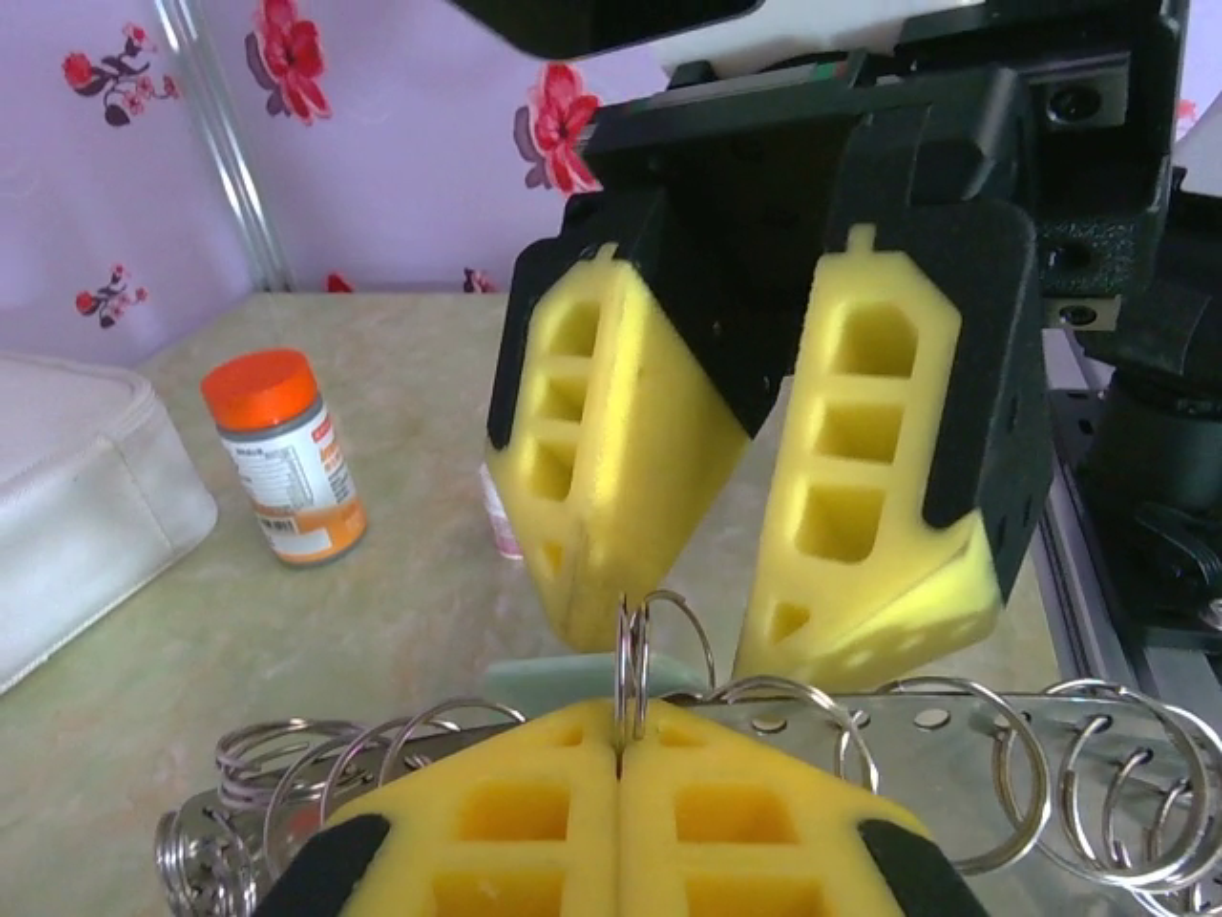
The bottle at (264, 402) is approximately 1.9 in in width.
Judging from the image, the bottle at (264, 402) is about 4.5 in long.
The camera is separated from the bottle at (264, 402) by 14.0 in.
